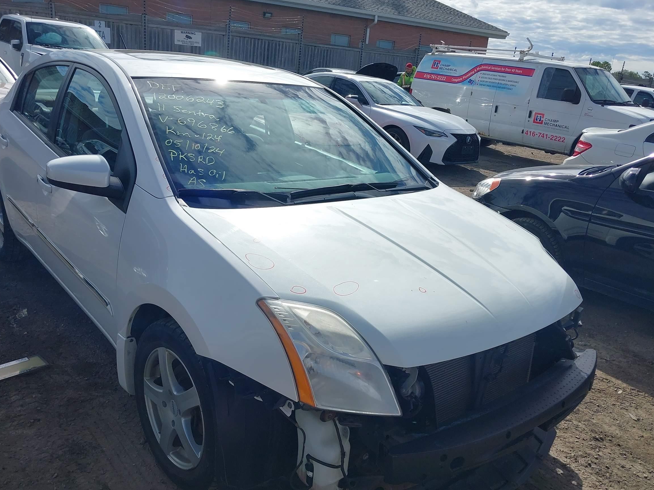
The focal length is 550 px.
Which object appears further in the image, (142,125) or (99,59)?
(99,59)

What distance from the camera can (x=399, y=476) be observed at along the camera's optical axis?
1791mm

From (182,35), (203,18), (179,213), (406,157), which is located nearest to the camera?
(179,213)

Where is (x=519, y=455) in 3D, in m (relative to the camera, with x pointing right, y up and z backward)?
(0.79, -0.87, -2.29)

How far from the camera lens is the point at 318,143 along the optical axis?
316 centimetres

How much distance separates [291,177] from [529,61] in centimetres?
1139

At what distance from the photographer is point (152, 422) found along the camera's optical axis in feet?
8.09

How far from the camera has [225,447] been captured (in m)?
1.97

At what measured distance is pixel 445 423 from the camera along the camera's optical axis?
1991 millimetres

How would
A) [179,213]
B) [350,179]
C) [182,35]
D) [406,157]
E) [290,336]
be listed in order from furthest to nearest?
[182,35]
[406,157]
[350,179]
[179,213]
[290,336]

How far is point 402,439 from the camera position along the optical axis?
1841 millimetres

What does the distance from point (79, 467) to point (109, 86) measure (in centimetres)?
189

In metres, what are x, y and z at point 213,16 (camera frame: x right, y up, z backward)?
(-4.93, 9.94, -23.69)

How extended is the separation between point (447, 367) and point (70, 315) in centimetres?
296

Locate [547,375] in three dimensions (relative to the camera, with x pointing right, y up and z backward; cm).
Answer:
(94, -55, -237)

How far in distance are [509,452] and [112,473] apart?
5.72 feet

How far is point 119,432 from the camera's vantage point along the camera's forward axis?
279 centimetres

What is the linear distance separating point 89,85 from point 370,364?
239 centimetres

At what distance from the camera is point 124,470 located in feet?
8.35

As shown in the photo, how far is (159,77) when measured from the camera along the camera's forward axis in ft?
9.57

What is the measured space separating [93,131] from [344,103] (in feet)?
5.35

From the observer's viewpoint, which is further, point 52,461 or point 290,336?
point 52,461

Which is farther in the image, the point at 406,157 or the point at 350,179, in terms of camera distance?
the point at 406,157
